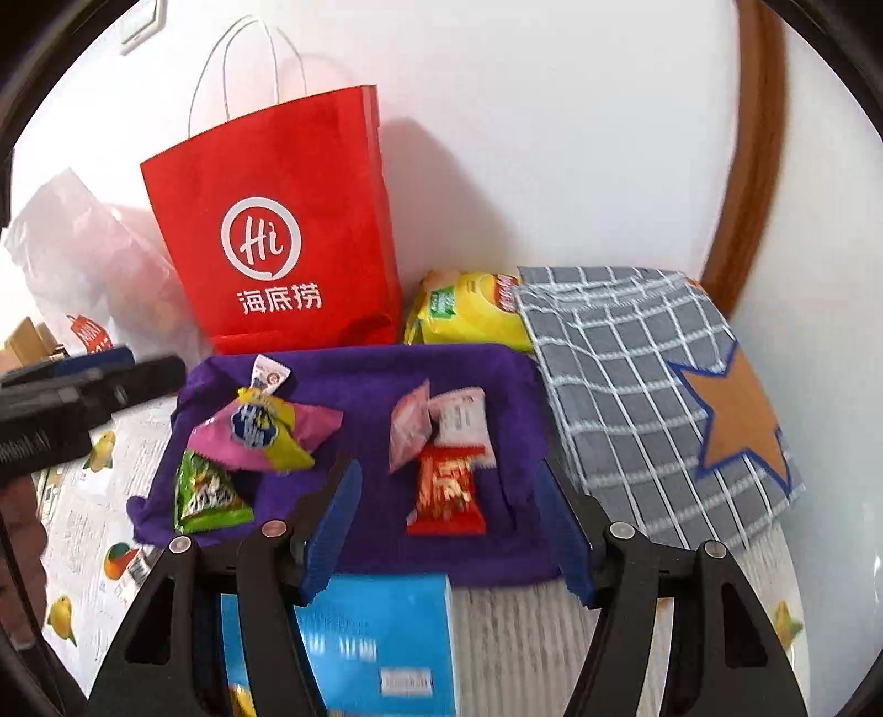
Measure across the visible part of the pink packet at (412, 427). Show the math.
Real span ≈ 3.3 cm
Endpoints: (390, 427), (432, 428)
Span in the image = sqrt((432 - 390)^2 + (428 - 427)^2) = 42 px
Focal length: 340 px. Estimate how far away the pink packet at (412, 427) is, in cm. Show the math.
Distance = focal length * real span / span in the image = 340 * 3.3 / 42 = 26.7 cm
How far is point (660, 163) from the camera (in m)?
0.303
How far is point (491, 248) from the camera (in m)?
0.393
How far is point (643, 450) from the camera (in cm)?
24.0
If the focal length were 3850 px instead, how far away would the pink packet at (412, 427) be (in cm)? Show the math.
Distance = focal length * real span / span in the image = 3850 * 3.3 / 42 = 302.5 cm
